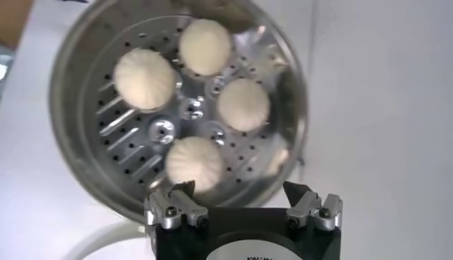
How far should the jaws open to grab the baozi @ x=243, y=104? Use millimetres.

Maybe 71 mm.

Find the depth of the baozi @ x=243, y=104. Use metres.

The baozi @ x=243, y=104 sits about 0.324 m away.

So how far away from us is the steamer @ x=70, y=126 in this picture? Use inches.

Maybe 9.8 in.

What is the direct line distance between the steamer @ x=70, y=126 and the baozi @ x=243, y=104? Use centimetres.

My estimate is 20.6 cm.

